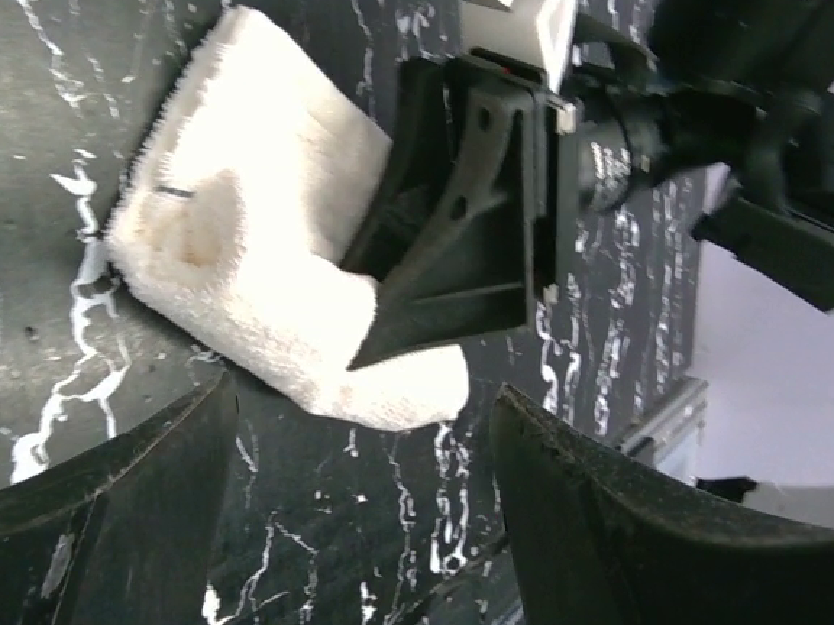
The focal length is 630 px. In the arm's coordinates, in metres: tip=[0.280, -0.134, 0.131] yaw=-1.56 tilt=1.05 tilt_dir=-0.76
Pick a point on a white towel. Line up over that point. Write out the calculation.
White towel: pixel (236, 219)
Going straight down, the gripper lands at: (114, 322)
Error right in the image ~ 0.031 m
Error up in the image ~ 0.037 m
Image right, in the arm's axes = (cos(yaw), sin(yaw)) = (cos(-1.56), sin(-1.56)) = (0.011, -1.000)
Image up, in the arm's axes = (-sin(yaw), cos(yaw)) = (1.000, 0.011)
Move = error right * image right + error up * image up = 0.031 * (0.011, -1.000) + 0.037 * (1.000, 0.011) = (0.037, -0.031) m
Goal = tip + move = (0.280, -0.134) + (0.037, -0.031) = (0.317, -0.165) m
Length of the move = sqrt(0.037**2 + (-0.031)**2) = 0.048 m
Already lined up (within 0.02 m)? 0.048 >= 0.02, so no
